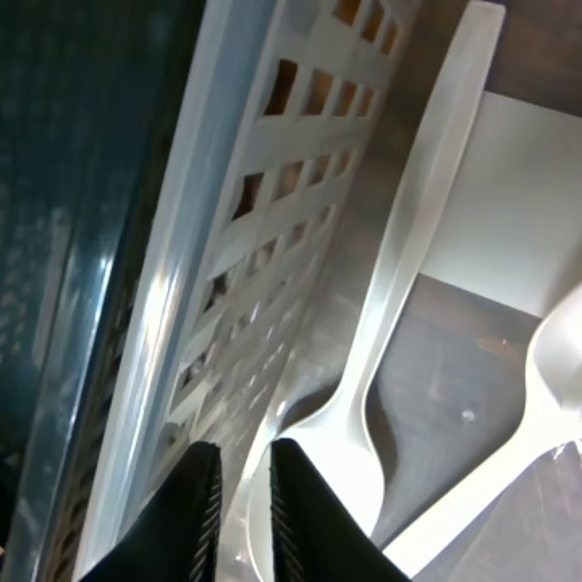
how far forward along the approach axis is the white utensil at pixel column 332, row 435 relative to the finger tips Close to 52 mm.
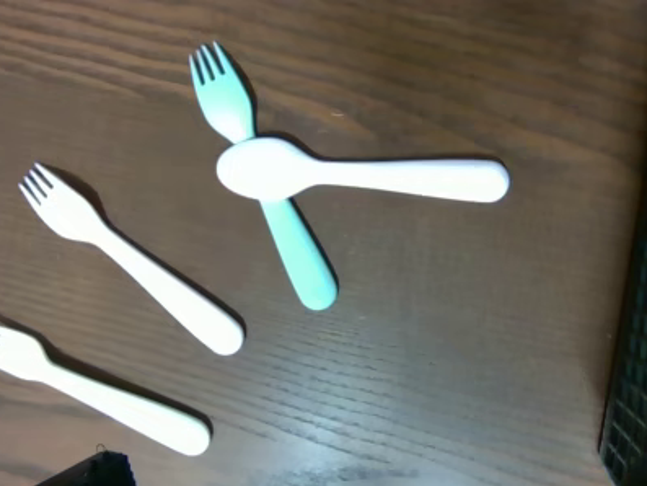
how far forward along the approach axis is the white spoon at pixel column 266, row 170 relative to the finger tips Close to 220 mm.
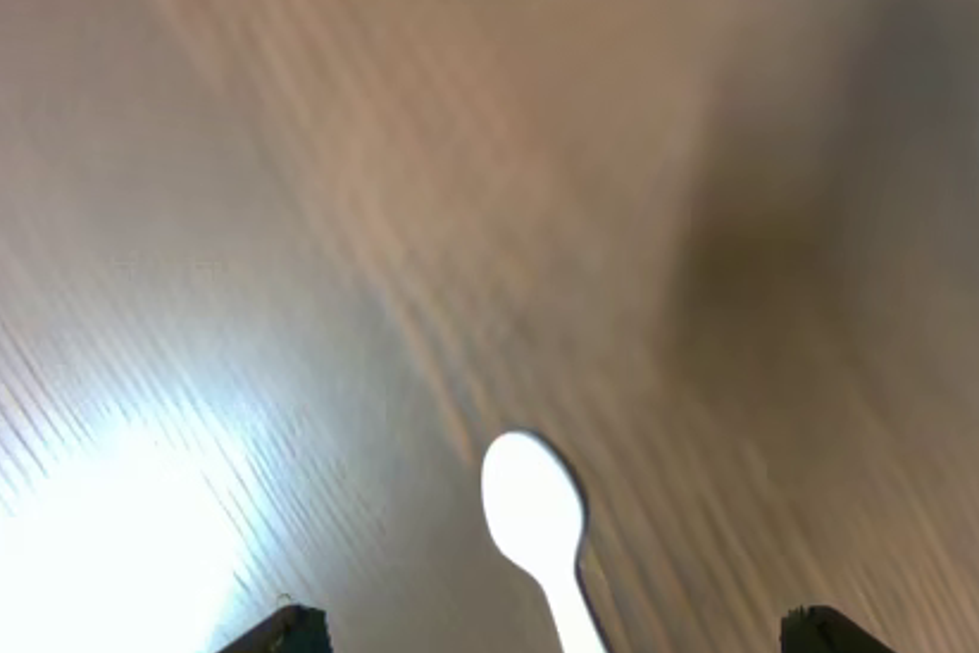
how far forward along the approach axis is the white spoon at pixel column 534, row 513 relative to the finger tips Close to 161 mm.
